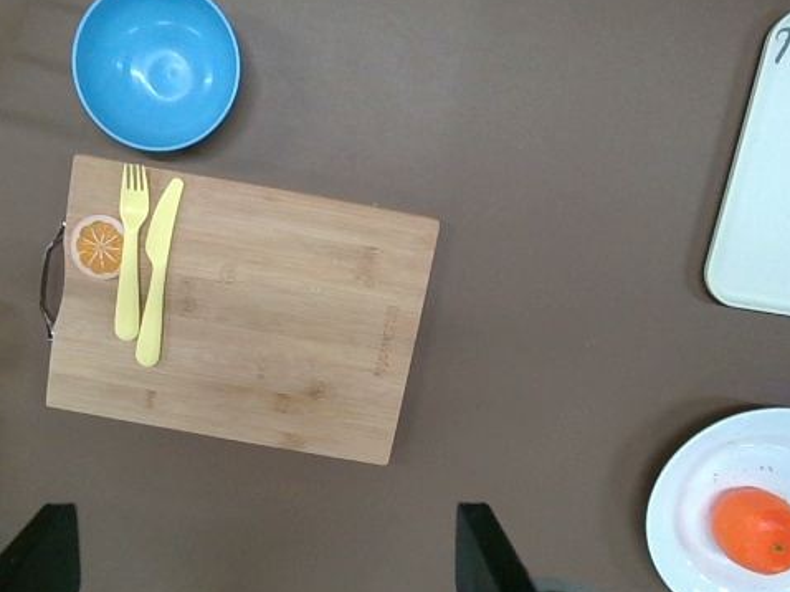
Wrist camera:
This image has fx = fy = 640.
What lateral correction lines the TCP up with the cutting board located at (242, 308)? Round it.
2 in to the left, more or less.
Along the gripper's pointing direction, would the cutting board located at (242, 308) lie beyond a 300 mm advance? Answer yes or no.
Yes.
